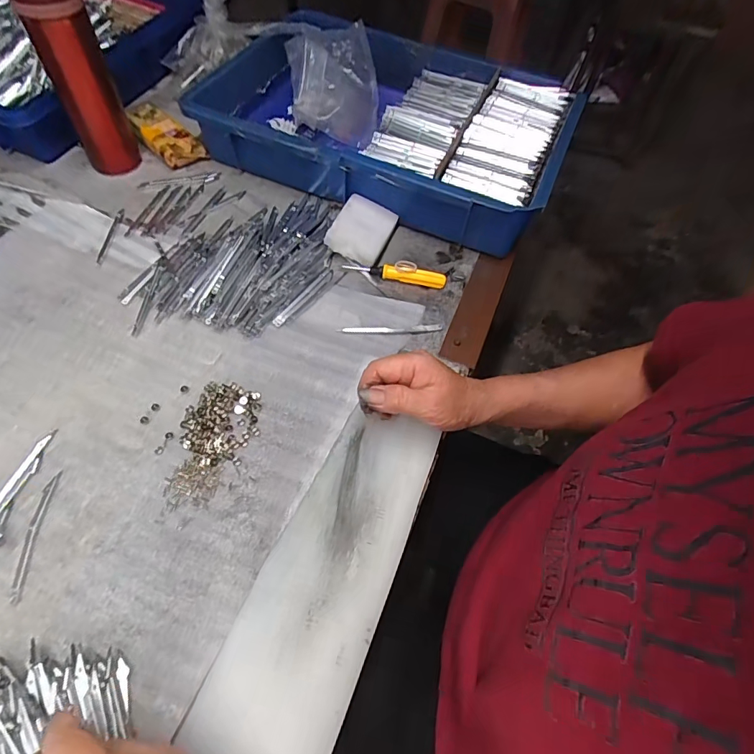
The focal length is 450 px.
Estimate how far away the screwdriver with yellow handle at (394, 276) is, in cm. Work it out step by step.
Edge pixels: (343, 265), (446, 284)
Actual size ≈ 11.5 cm
Size in pixels = √((446 − 343)² + (284 − 265)²) = 105 px
Distance = focal length × actual size ÷ size in pixels = 450 × 11.5 ÷ 105 = 49.3 cm
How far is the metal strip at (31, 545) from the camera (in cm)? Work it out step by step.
Edge pixels: (57, 473), (13, 605)
Actual size ≈ 10.7 cm
Size in pixels = √((57 − 13)² + (605 − 473)²) = 139 px
Distance = focal length × actual size ÷ size in pixels = 450 × 10.7 ÷ 139 = 34.6 cm
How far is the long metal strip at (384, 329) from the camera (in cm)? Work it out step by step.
Edge pixels: (340, 332), (442, 329)
Actual size ≈ 10.6 cm
Size in pixels = √((442 − 340)² + (332 − 329)²) = 102 px
Distance = focal length × actual size ÷ size in pixels = 450 × 10.6 ÷ 102 = 46.8 cm
